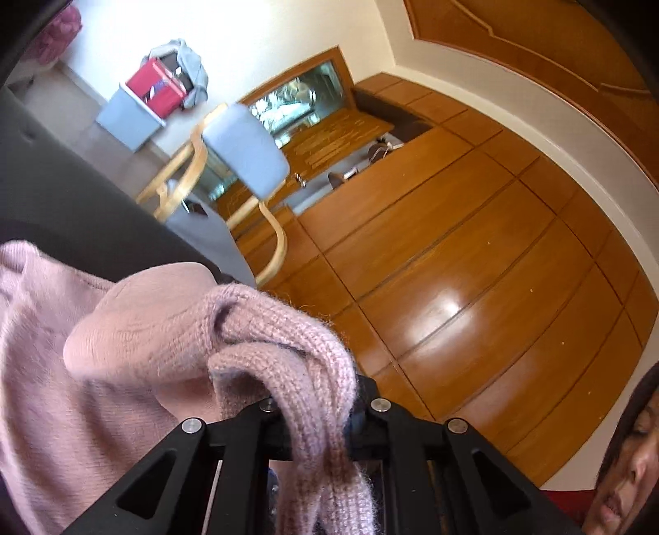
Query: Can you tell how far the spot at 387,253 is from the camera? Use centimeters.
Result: Approximately 138.6 cm.
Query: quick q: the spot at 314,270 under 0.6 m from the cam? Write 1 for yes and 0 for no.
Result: 0
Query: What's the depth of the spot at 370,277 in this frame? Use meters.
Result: 1.382 m or so.
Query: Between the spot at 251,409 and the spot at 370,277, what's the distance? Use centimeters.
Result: That's roughly 133.5 cm.
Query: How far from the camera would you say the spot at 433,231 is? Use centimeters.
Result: Somewhere near 132.3 cm.
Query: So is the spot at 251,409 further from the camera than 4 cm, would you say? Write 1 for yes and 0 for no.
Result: 1
